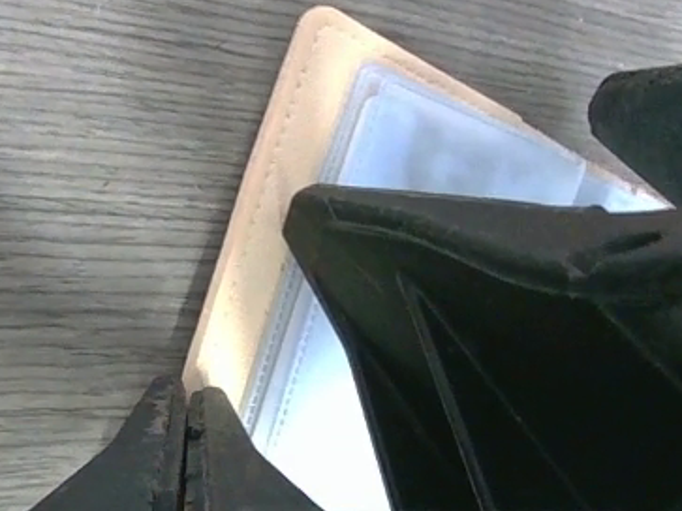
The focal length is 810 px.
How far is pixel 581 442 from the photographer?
0.10 meters

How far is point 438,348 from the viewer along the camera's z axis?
0.390 feet

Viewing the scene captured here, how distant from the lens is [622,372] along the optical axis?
0.10m

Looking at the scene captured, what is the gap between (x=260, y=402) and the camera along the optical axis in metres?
0.16

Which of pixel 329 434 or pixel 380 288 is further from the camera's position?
pixel 329 434

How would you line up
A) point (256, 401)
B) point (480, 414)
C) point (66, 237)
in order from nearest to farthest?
point (480, 414) → point (66, 237) → point (256, 401)

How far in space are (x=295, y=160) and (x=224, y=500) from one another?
83mm

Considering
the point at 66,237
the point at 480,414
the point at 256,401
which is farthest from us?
the point at 256,401

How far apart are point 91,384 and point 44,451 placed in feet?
0.05

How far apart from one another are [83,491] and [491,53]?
131 millimetres

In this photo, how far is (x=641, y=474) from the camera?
0.10m

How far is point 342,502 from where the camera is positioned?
0.18 m

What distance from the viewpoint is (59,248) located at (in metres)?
0.14

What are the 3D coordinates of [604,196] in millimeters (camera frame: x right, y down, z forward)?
(61, -14, 209)

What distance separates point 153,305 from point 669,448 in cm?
9.0

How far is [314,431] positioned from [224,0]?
0.09m

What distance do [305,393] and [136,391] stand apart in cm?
3.6

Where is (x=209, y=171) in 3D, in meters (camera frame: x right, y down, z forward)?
(-0.025, -0.015, 0.150)

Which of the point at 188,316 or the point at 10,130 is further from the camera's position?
the point at 188,316

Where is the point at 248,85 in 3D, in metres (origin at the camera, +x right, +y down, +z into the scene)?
(-0.017, -0.031, 0.150)

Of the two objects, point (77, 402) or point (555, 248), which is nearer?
point (555, 248)

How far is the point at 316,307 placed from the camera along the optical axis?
164 mm

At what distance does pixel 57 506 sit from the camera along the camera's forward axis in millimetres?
83
